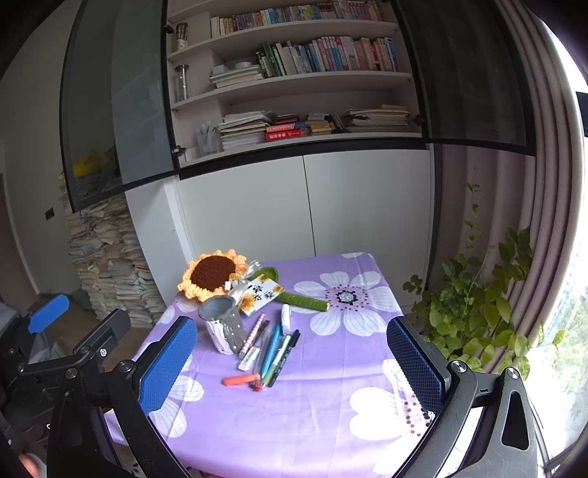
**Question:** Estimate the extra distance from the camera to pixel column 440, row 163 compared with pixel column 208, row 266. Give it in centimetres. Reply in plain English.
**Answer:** by 17.4 cm

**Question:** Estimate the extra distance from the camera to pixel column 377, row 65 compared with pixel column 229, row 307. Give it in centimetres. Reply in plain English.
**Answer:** by 29.9 cm

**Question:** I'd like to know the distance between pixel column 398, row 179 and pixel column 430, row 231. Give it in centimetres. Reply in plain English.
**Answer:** Close to 28.8 cm.

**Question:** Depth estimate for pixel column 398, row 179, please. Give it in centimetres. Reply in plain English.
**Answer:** Roughly 78.2 cm.

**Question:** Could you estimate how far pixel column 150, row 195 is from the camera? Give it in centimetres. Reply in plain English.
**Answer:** Its depth is about 76.9 cm.

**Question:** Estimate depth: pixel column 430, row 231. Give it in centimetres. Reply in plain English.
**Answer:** I'd estimate 86.6 cm.

